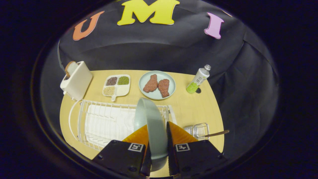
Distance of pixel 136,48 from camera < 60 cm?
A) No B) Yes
B
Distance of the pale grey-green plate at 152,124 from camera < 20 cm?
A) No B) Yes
B
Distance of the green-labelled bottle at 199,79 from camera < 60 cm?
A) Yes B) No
A
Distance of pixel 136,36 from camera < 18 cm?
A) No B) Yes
A
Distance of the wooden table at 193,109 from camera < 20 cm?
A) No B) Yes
A
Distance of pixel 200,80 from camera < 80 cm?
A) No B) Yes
B
